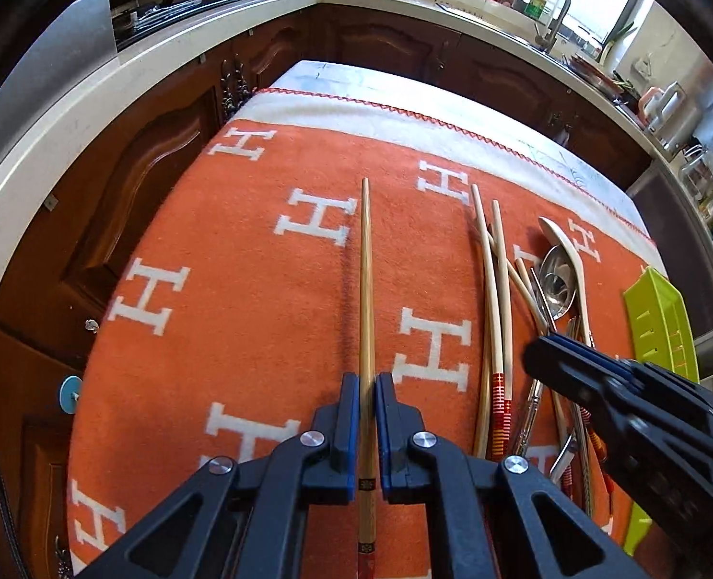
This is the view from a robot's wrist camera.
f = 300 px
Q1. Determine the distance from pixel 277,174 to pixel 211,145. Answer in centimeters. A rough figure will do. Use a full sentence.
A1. Between pixel 277,174 and pixel 211,145, the distance is 8 cm.

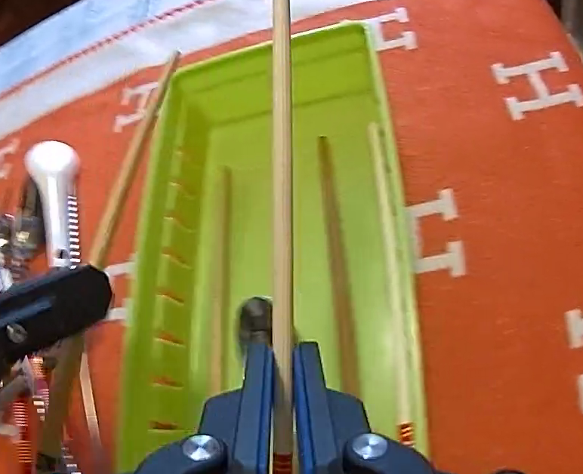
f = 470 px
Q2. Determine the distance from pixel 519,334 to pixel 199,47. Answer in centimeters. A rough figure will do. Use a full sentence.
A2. Between pixel 519,334 and pixel 199,47, the distance is 30 cm.

